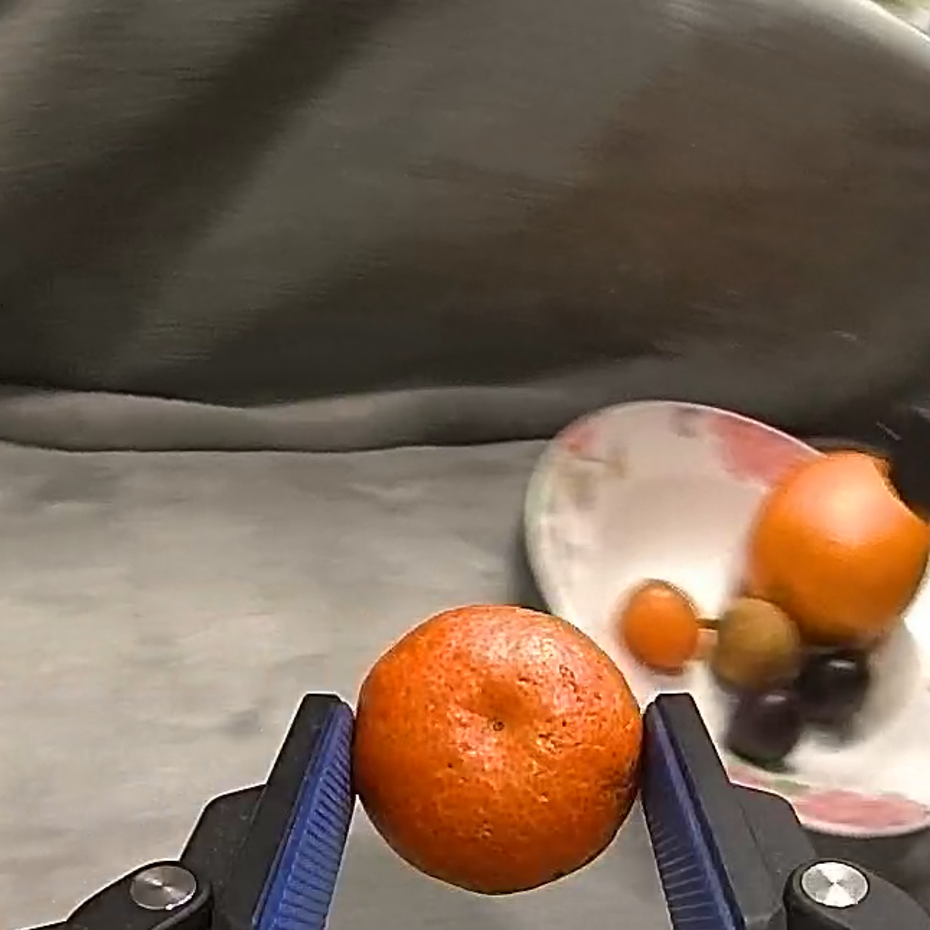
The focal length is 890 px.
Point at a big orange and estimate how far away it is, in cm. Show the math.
Pixel: (496, 725)
Edges: (355, 731), (636, 767)
Size in pixels = sqrt((636 - 355)^2 + (767 - 731)^2) = 283 px
Physical size ≈ 3.7 cm
Distance from the camera = focal length * physical size / size in pixels = 890 * 3.7 / 283 = 11.6 cm
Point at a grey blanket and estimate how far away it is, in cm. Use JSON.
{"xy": [39, 61], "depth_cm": 17.1}
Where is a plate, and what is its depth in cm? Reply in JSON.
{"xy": [648, 490], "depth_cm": 30.7}
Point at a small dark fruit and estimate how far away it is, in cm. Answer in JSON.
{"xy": [769, 718], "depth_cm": 24.1}
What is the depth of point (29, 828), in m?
0.17
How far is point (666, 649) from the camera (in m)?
0.26
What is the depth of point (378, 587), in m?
0.26
